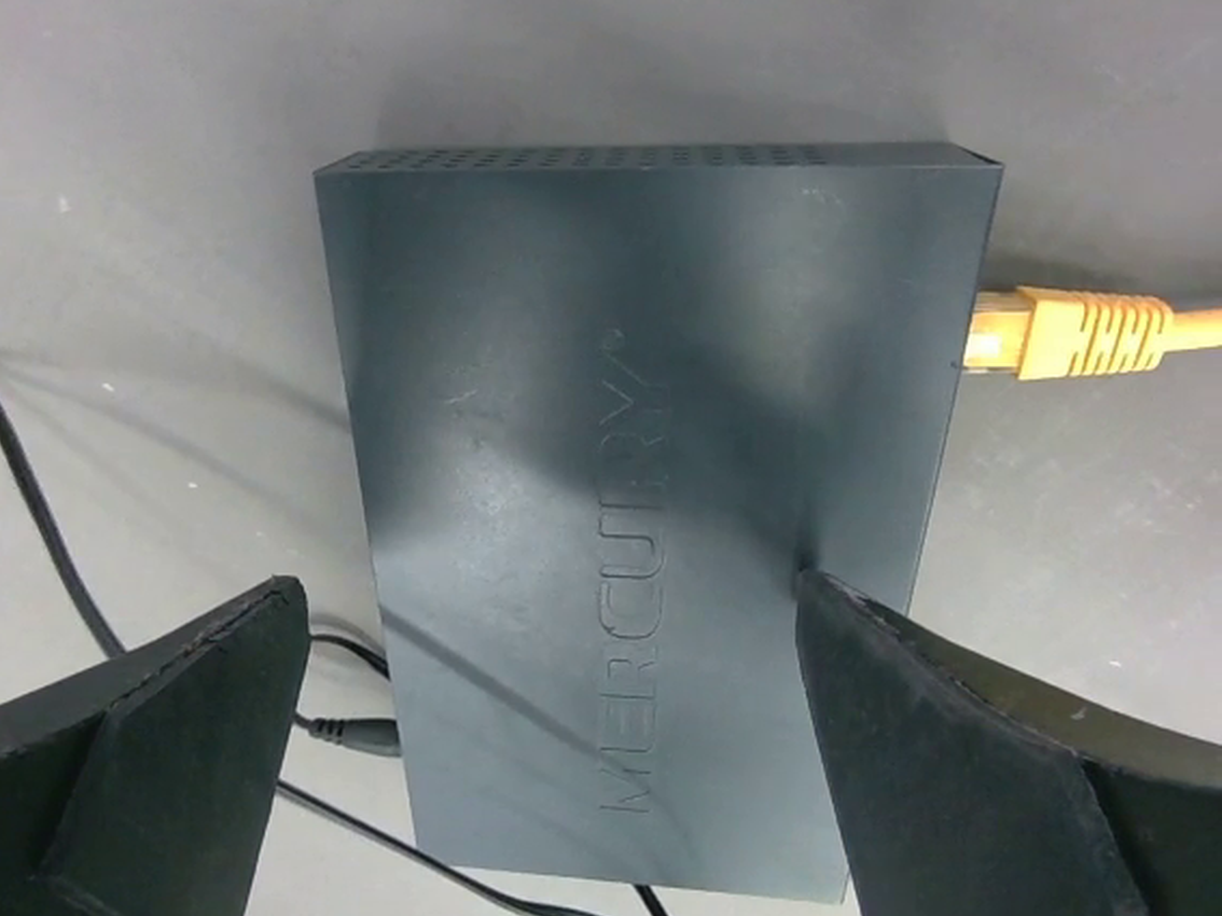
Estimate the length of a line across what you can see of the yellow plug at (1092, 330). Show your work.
True span ≈ 1.3 cm
Edges: (1092, 294), (1092, 373)
Span in pixels = 373 - 294 = 79 px
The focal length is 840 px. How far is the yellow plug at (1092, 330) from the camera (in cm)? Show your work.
Distance = focal length * true span / span in pixels = 840 * 1.3 / 79 = 13.8 cm
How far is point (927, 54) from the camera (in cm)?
13.1
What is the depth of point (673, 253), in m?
0.127
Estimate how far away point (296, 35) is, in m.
0.144
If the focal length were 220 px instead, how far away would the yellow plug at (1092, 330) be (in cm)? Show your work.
Distance = focal length * true span / span in pixels = 220 * 1.3 / 79 = 3.6 cm
